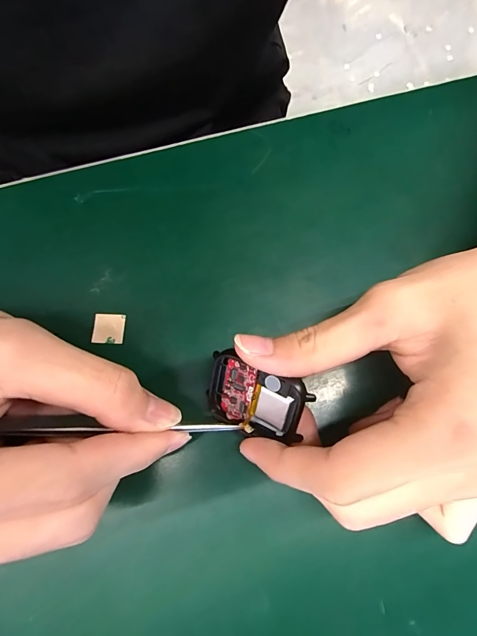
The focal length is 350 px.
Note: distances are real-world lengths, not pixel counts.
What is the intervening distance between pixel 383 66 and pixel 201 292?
133.9 cm

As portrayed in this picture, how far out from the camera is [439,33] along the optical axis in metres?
1.15

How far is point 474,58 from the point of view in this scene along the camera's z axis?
1.12 metres

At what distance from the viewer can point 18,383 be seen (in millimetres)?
126

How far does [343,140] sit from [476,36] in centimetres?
150.6

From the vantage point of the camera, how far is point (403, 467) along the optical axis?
10.7cm

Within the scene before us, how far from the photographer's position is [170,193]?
20.4 centimetres

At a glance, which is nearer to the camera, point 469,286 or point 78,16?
point 469,286

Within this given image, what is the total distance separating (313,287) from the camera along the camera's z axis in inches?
7.31

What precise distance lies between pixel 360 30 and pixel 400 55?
0.537 feet

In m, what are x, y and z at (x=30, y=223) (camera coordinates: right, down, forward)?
(-0.118, -0.054, 0.208)

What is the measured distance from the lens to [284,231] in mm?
193

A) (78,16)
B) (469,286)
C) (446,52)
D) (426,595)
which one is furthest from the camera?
(446,52)

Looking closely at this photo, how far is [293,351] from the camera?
0.454 ft

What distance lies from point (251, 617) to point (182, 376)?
4.24 inches

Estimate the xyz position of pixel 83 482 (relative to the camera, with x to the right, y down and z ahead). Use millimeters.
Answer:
(-50, 53, 117)

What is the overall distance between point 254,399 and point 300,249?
0.280ft

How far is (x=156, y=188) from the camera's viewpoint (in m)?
0.20

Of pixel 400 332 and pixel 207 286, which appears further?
pixel 207 286

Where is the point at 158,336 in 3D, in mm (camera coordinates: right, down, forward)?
(-41, 9, 183)

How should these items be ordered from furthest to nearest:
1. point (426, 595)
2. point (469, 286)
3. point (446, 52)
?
point (446, 52), point (426, 595), point (469, 286)

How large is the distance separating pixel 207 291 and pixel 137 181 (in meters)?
0.08

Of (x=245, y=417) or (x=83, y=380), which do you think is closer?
(x=83, y=380)
